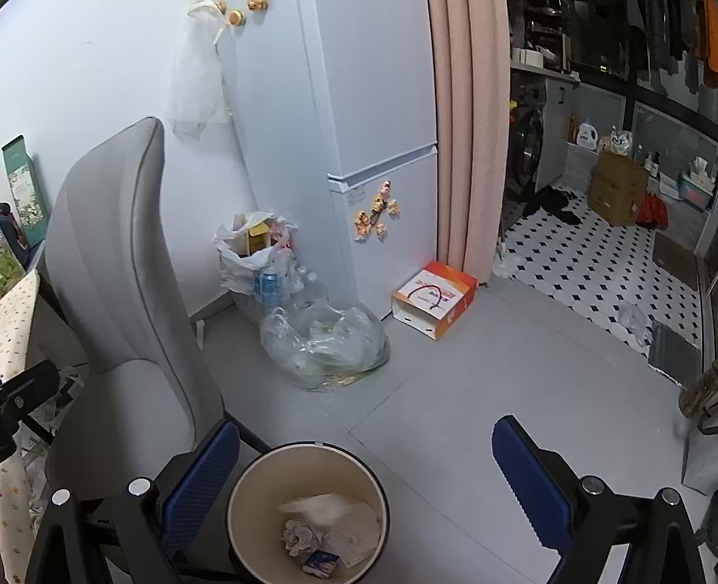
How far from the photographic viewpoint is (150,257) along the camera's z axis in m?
0.328

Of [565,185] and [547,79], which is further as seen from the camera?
[565,185]

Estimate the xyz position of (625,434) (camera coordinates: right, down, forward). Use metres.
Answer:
(0.863, 0.427, 0.691)

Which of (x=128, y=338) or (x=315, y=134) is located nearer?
(x=128, y=338)

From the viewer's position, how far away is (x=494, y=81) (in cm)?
74.1

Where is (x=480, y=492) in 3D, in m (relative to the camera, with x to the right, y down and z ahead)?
(0.321, 0.519, 0.682)

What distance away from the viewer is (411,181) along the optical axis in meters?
0.981

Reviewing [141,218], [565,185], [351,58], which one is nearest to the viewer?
[141,218]

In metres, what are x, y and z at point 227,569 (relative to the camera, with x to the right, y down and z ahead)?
(-0.355, 0.710, 0.555)

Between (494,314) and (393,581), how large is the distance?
97.8 centimetres

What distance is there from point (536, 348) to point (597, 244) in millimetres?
1004

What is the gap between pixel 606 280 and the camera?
4.094 ft

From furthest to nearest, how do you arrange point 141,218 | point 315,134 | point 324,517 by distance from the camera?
point 315,134
point 324,517
point 141,218

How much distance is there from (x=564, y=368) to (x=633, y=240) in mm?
1377

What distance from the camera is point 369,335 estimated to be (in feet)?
2.827

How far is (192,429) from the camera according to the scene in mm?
448

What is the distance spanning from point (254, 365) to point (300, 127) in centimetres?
80.8

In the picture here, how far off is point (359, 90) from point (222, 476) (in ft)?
2.717

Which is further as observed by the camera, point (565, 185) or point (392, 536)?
point (565, 185)

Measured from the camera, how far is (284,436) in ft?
2.894

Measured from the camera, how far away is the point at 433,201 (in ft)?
3.674

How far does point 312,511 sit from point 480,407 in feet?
1.922

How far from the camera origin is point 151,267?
0.330 metres
